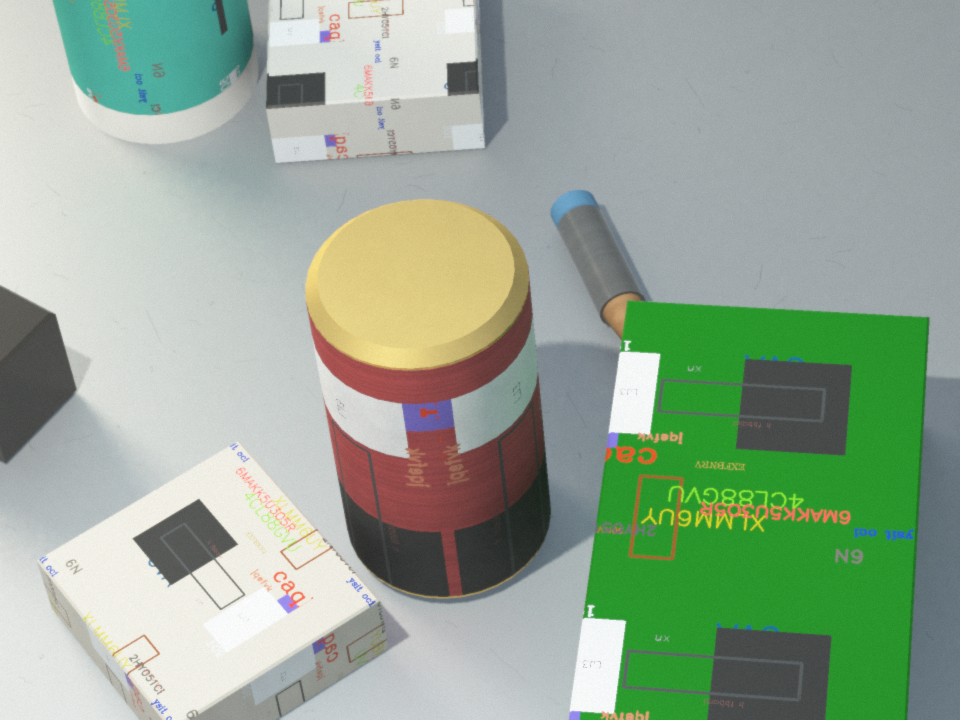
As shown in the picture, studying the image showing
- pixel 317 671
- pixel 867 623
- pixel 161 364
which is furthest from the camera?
pixel 161 364

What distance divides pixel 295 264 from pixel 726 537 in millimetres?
226

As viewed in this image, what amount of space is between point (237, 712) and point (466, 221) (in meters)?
0.165

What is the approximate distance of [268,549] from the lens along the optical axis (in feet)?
3.074

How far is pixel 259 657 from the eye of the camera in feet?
2.989

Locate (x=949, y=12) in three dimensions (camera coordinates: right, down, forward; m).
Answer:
(0.173, -0.128, 1.106)

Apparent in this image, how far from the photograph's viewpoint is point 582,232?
1028mm

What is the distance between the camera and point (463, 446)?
892 millimetres

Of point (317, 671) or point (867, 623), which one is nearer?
point (867, 623)

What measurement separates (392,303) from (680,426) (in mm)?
106

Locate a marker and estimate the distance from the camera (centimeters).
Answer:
[596,256], 102.0 centimeters

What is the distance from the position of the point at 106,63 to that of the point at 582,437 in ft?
0.735

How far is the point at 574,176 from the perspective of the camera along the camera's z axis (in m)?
1.067

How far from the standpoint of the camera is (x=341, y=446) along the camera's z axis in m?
0.913

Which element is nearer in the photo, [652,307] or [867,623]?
[867,623]

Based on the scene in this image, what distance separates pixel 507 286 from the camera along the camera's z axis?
0.873 meters

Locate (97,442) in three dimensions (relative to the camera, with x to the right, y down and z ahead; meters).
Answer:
(-0.128, 0.028, 1.005)

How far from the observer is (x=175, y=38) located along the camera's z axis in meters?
1.055

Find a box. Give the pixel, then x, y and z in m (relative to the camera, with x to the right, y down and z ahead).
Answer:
(214,598), at (-0.082, 0.073, 0.926)
